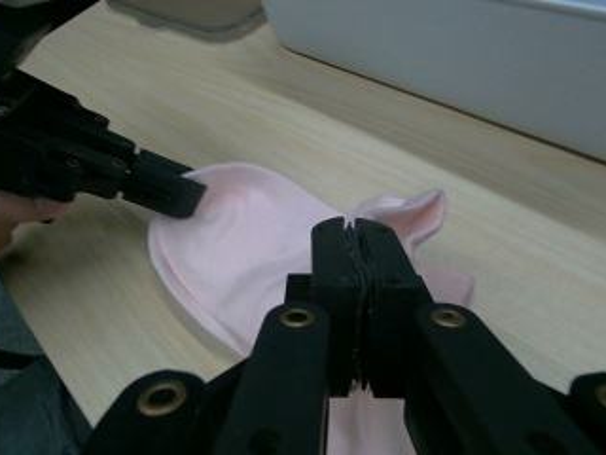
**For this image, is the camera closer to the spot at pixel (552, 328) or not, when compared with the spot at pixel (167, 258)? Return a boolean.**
true

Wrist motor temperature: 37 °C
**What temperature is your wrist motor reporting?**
37 °C

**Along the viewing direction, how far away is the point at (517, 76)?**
around 7.8 in

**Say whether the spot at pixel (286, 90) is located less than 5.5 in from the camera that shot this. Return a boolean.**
false

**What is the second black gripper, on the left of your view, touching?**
Its tip is on the edge of the pink cloth.

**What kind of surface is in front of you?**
It is a light tabletop with a wood-grain pattern.

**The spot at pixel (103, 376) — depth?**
around 8.0 in

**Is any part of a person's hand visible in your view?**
Yes, part of a hand can be seen at the left edge.

